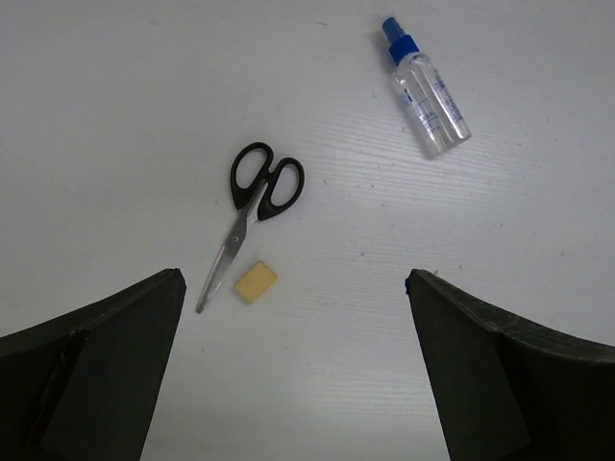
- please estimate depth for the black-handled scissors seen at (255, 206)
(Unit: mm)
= 329
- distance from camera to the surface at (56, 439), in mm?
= 77
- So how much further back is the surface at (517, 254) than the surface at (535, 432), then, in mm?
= 286
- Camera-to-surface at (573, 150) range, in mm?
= 364
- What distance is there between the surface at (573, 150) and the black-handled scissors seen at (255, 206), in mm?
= 313
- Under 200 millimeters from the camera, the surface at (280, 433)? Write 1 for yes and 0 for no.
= 0
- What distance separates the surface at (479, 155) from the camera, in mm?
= 355
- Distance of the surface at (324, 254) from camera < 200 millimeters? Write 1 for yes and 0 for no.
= 0
